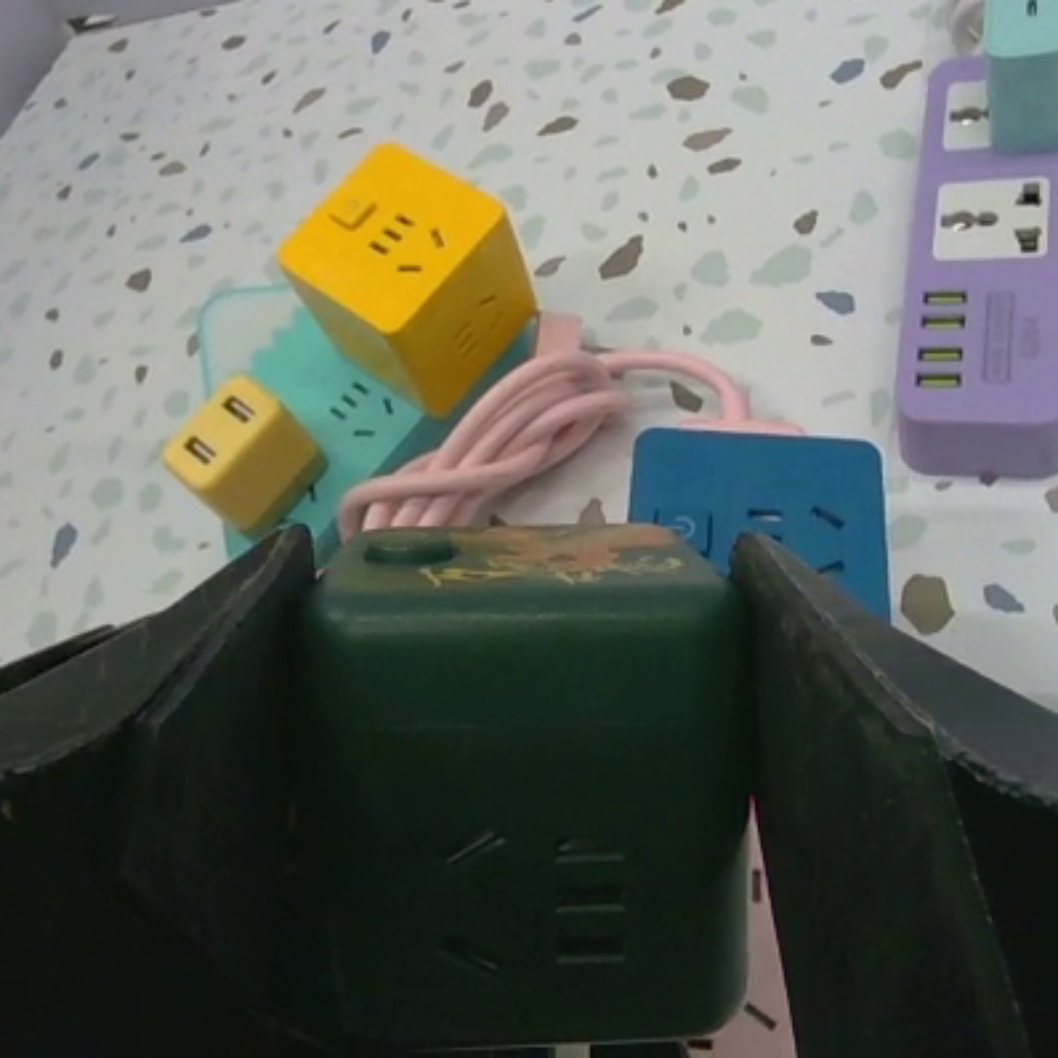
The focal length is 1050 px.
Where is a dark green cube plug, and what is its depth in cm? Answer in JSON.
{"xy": [527, 692], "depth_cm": 12.6}
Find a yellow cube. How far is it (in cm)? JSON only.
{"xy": [410, 272], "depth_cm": 33.2}
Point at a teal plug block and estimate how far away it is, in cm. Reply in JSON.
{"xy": [1035, 1], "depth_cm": 32.2}
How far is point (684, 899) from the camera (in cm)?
12.9
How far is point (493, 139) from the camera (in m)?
0.506
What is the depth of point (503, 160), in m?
0.493
